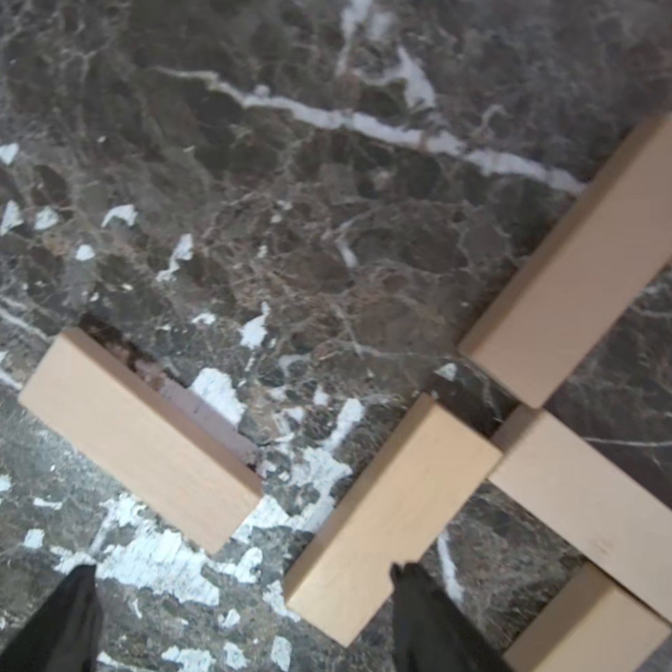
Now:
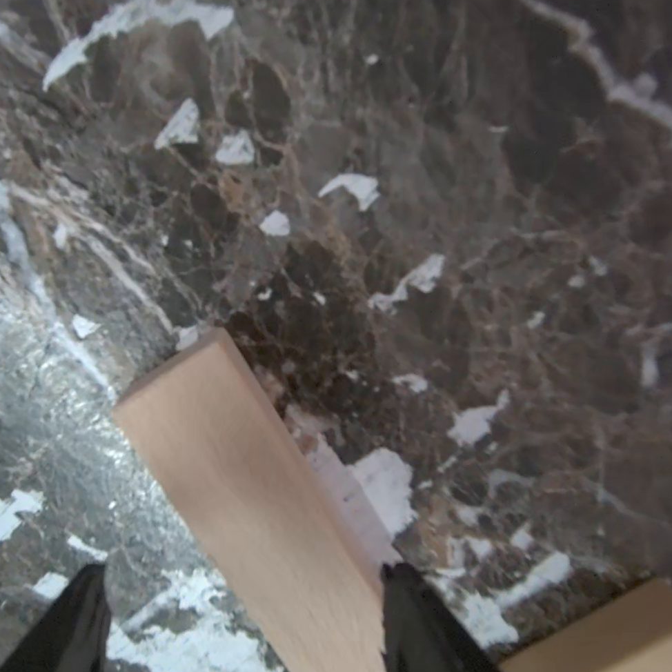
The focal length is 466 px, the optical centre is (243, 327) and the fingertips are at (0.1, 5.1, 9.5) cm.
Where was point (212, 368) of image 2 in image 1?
[64, 350]
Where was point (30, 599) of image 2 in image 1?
[24, 554]
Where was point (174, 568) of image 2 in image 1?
[106, 499]
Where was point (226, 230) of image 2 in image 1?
[58, 267]
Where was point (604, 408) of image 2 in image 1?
[332, 290]
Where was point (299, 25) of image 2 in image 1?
[54, 137]
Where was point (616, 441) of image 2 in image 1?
[350, 309]
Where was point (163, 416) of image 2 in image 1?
[49, 393]
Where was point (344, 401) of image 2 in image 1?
[168, 346]
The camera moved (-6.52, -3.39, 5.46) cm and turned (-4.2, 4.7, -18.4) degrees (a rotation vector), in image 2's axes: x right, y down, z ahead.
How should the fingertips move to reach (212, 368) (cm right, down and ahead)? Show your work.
Same point in image 1: (64, 350)
Lens distortion: small
Without the rotation = (64, 350) rotated by (4.2, -4.7, 18.4) degrees = (26, 250)
Disparity in x = 26 − 212 = -186 px
Pixels from centre = 26 − 243 = -217 px
Depth = (focal length × move right − pixels from centre × move ahead) / disparity = (466 × (-6.52) − (-217) × 5.46) / (-186) = (-3038.32 − (-1184.82)) / (-186) = -1853.5 / (-186) = 10.0 cm
Right of the camera = (x − centre x) × depth / focal length = (212 − 243) × 10.0 / 466 = -0.7 cm
Down from the camera = (y − centre y) × depth / focal length = (368 − 327) × 10.0 / 466 = 0.9 cm
From the fingertips = (right, down, depth) − fingertips = (-0.7, 0.9, 10.0) − (0.1, 5.1, 9.5) = (-0.8, -4.2, 0.5) cm
Is that point where the fingertips would close? no
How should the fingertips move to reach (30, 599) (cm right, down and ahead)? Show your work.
Same point in image 1: (24, 554)
Lens distortion: small
Without the rotation = (24, 554) rotated by (4.2, -4.7, 18.4) degrees = (-75, 436)
Disparity in y = 436 − 599 = -163 px
Pixels from centre = 436 − 327 = 109 px
Depth = (focal length × move down − pixels from centre × move ahead) / disparity = (466 × (-3.39) − 109 × 5.46) / (-163) = (-1579.74 − 595.14) / (-163) = -2174.88 / (-163) = 13.3 cm
Right of the camera ≈ -6.2 cm
Down from the camera ≈ 7.2 cm
From the fingertips = (right, down, depth) − fingertips = (-6.2, 7.2, 13.3) − (0.1, 5.1, 9.5) = (-6.3, 2.1, 3.8) cm
Is that point where the fingertips would close? no
